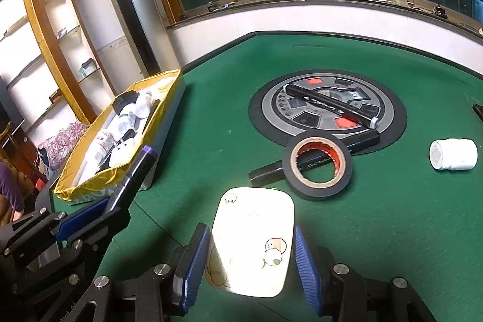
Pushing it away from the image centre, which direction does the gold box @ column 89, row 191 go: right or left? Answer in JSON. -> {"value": "left"}
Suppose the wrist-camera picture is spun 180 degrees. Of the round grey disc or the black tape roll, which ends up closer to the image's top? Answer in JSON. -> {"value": "the black tape roll"}
